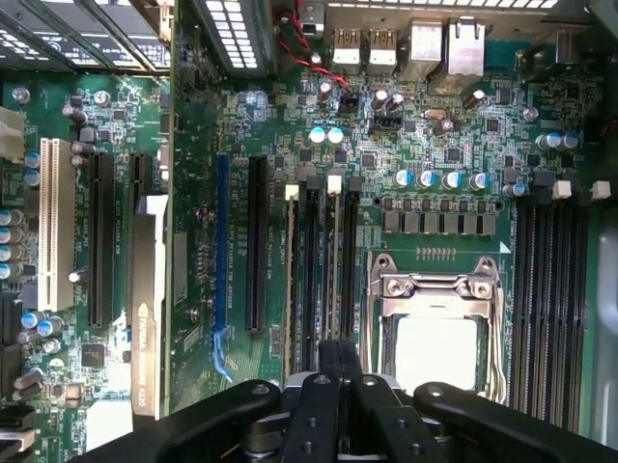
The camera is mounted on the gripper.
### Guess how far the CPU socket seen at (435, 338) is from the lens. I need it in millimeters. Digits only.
199

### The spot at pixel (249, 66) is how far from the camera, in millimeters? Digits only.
186

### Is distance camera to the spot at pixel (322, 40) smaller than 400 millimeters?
yes

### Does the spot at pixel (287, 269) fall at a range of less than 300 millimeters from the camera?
yes

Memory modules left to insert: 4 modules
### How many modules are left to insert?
There are 4 modules left to insert.

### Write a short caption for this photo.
A robot gripper reaches over the circuit boards inside an open computer.

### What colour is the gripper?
The gripper is black.

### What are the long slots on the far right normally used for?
Holding memory modules

